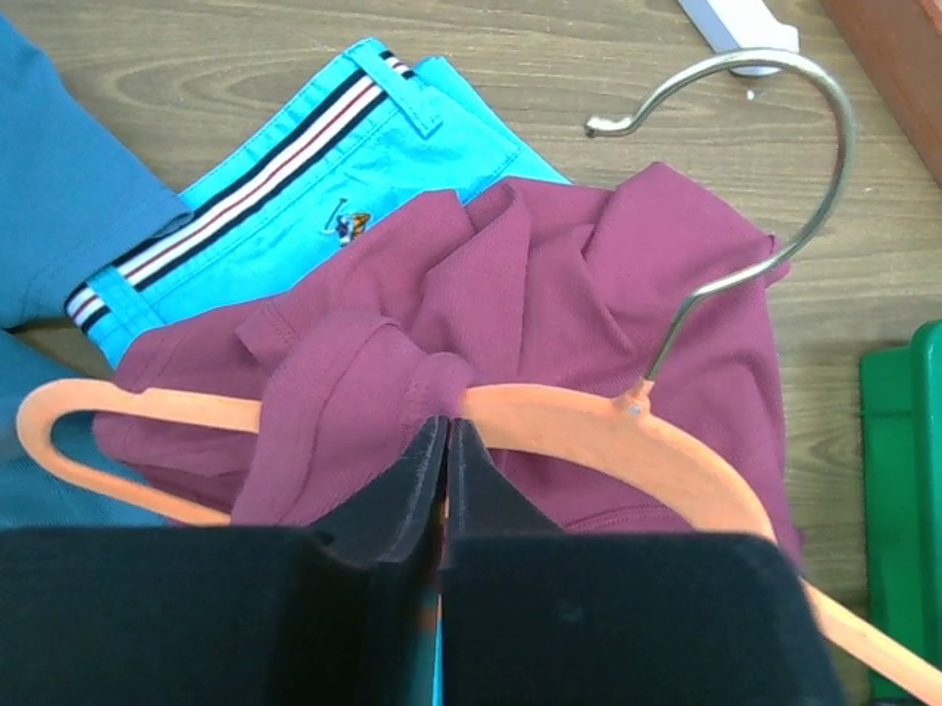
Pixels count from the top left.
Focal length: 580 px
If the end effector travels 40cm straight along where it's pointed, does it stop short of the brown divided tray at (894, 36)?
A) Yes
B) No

B) No

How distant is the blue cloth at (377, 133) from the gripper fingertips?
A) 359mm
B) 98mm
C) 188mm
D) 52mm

C) 188mm

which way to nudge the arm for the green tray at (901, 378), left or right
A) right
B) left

A) right

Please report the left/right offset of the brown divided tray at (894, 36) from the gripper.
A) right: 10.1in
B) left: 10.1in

A) right: 10.1in

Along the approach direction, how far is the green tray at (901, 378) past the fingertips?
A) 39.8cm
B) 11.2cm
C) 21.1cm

B) 11.2cm

